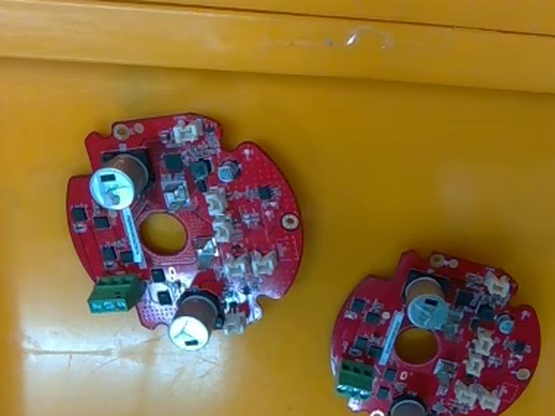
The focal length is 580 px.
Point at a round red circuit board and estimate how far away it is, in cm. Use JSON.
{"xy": [483, 353], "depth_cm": 24.9}
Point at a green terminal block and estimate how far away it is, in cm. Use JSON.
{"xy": [125, 292], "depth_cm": 22.1}
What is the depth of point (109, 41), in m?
0.141
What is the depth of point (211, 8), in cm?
14.1
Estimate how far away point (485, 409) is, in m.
0.258
